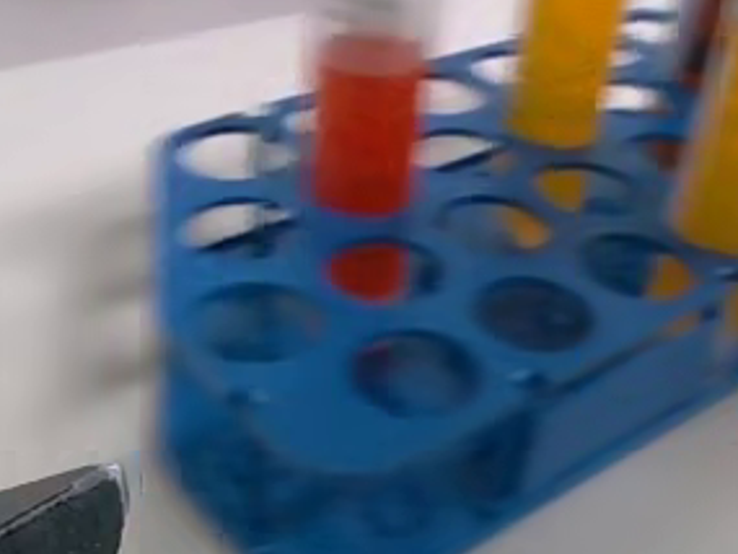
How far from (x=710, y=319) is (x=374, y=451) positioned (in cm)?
10.4

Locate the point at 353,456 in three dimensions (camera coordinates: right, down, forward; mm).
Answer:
(-3, 33, 188)

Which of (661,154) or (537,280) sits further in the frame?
(661,154)

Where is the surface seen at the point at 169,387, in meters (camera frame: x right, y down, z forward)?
(-0.045, 0.025, 0.234)

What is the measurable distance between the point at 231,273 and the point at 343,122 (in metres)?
0.04

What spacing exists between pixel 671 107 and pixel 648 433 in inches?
4.28

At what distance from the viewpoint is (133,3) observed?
48.2 cm

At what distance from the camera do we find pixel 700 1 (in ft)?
1.04

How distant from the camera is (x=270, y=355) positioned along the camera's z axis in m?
0.23

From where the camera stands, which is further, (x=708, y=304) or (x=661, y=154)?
(x=661, y=154)

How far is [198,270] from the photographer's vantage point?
0.23 meters

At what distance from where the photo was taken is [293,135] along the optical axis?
28.1cm

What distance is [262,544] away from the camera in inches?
8.59

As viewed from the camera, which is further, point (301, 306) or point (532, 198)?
point (532, 198)

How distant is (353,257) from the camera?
9.72 inches

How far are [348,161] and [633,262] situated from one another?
7.4 cm

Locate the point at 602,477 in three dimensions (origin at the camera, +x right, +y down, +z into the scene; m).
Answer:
(0.058, 0.050, 0.250)

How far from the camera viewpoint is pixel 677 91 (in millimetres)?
326

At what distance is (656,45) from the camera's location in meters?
0.34

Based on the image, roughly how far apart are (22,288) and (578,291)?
15.8 centimetres
